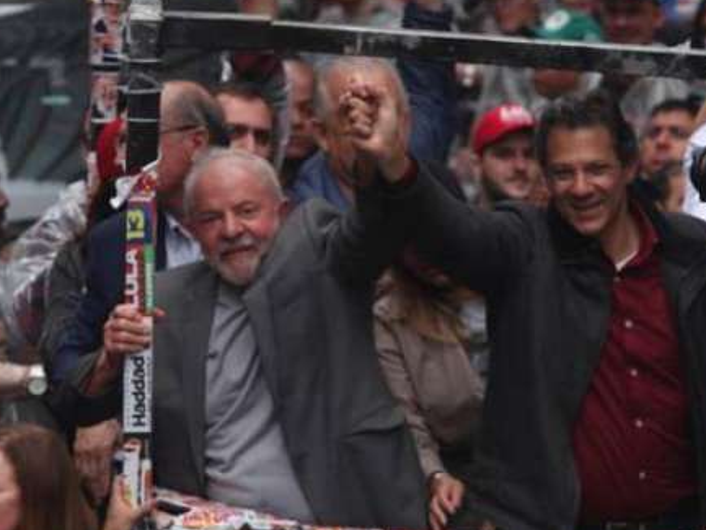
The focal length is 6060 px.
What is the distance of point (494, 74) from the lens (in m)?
24.5

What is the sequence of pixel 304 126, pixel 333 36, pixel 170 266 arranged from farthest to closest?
pixel 304 126 → pixel 170 266 → pixel 333 36

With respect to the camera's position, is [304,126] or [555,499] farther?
[304,126]

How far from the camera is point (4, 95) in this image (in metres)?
22.0

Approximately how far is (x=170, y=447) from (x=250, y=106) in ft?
11.4

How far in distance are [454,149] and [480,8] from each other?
2713 millimetres

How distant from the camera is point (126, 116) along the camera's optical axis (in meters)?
13.6

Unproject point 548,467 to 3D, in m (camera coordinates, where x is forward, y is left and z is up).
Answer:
(14.07, -0.45, -0.47)

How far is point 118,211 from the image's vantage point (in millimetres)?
15195

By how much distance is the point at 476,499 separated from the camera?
1433cm

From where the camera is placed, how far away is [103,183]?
15679 millimetres

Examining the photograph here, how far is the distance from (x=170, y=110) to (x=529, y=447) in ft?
7.69

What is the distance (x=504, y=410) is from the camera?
14.2 metres

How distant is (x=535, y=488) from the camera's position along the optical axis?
14.1 metres

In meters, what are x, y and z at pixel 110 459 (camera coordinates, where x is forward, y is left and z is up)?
(15.45, 0.62, -0.49)

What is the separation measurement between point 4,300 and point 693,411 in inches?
150

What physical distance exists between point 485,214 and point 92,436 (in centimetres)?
174

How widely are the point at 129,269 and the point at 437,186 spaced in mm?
734

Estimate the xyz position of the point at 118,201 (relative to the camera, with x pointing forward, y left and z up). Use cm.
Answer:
(1365, 53, 14)

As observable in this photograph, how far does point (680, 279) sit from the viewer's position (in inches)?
564

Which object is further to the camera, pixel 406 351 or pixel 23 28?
pixel 23 28

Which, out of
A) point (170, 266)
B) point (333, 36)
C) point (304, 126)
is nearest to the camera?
point (333, 36)
